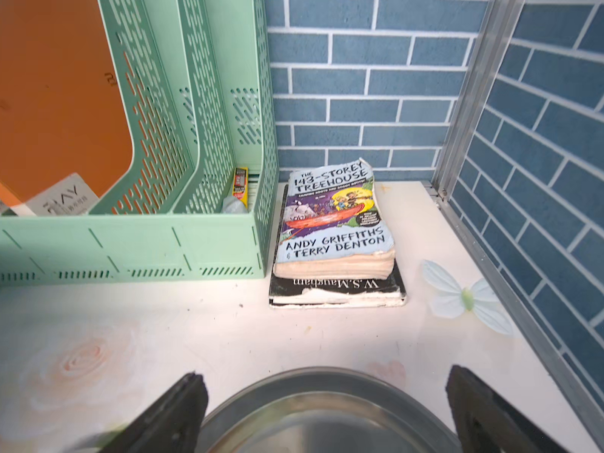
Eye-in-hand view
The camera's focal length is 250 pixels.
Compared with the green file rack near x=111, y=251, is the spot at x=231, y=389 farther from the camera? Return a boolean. false
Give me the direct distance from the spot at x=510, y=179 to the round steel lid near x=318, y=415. That's roughly 398 mm.
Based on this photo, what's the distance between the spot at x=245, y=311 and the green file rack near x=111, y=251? It's about 166 mm.
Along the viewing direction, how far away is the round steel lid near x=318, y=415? Approximately 201 mm.
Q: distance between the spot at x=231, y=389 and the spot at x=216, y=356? 35 mm
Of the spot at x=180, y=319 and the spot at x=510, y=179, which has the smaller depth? the spot at x=180, y=319
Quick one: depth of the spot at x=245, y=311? Roughly 288 mm.
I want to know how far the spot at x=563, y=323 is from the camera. I'd estimate 278 mm.
